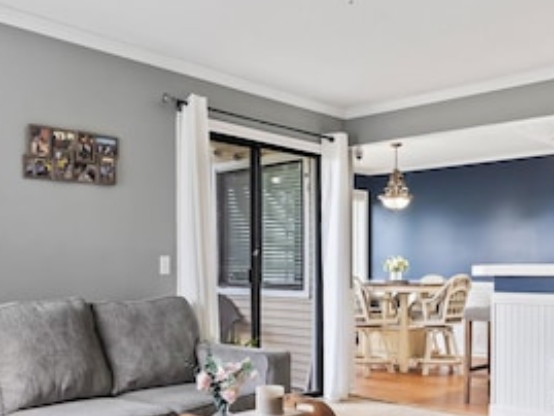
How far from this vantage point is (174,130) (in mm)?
4201

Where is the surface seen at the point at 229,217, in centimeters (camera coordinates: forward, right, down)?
(501, -37, 8)

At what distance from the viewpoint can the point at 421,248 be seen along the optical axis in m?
8.10

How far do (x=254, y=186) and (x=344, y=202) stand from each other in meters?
0.82

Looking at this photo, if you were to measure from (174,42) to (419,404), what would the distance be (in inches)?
127

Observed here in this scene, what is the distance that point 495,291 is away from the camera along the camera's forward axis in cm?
475

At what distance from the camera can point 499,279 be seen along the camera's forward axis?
4720mm

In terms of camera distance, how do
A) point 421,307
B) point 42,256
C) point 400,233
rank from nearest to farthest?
point 42,256, point 421,307, point 400,233

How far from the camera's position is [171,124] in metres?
4.20

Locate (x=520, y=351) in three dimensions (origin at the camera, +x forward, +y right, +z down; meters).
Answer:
(4.55, 1.73, 1.03)

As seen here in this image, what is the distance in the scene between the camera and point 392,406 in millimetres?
4871

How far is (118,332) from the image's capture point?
334 centimetres

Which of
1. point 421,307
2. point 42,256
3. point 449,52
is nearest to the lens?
point 42,256

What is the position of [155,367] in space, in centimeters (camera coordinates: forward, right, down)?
(332, -64, 85)

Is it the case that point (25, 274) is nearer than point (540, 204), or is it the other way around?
point (25, 274)

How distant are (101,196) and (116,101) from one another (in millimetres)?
583

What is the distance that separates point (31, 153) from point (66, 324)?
99cm

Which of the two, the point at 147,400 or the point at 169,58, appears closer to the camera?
the point at 147,400

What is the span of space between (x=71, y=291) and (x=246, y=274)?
5.57ft

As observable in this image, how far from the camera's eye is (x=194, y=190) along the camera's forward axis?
4.11 meters

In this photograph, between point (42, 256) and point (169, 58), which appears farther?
point (169, 58)

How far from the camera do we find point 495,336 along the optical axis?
15.4ft

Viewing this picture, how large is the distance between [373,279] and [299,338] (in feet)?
10.8
